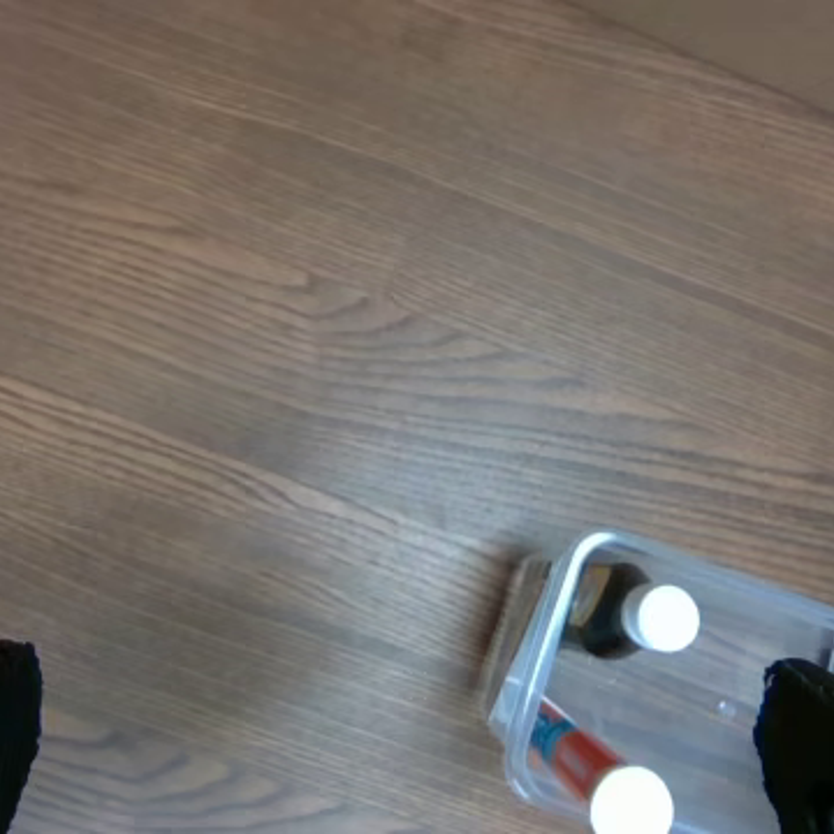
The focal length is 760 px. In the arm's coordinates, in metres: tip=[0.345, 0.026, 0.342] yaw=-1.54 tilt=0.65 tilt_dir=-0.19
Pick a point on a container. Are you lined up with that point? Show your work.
Container: at (663, 705)
Spot straight below the gripper: (294, 577)
Gap right in the image ≈ 0.226 m
Gap up in the image ≈ -0.075 m
Image right, in the arm's axes = (cos(yaw), sin(yaw)) = (cos(-1.54), sin(-1.54)) = (0.031, -1.000)
Image up, in the arm's axes = (-sin(yaw), cos(yaw)) = (1.000, 0.031)
Move = gap right · image right + gap up · image up = 0.226 · (0.031, -1.000) + (-0.075) · (1.000, 0.031) = (-0.068, -0.228) m
Goal = tip + move = (0.345, 0.026) + (-0.068, -0.228) = (0.277, -0.202) m
Length of the move = √((-0.068)² + (-0.228)²) = 0.238 m
Lined up (within 0.02 m)? 0.238 ≥ 0.02, so no
